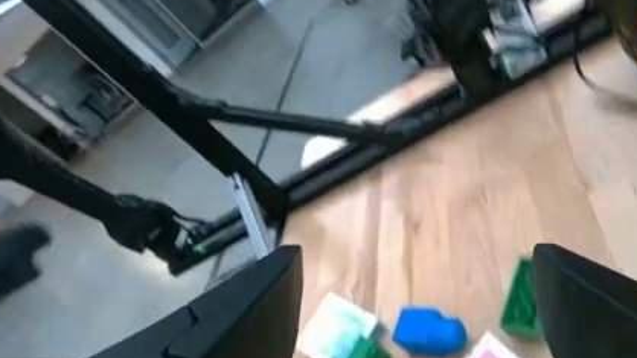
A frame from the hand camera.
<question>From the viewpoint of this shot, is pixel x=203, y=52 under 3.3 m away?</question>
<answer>nope</answer>
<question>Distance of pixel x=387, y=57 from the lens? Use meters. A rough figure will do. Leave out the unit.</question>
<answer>3.1</answer>
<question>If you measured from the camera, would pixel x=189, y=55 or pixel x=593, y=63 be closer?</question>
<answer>pixel x=593, y=63</answer>
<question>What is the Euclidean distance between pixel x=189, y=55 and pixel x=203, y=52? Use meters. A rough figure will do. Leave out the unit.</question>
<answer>0.2</answer>
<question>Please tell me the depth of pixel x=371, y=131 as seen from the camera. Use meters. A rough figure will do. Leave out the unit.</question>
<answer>0.7</answer>
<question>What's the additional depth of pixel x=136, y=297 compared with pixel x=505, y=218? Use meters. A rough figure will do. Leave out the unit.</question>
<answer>2.8</answer>
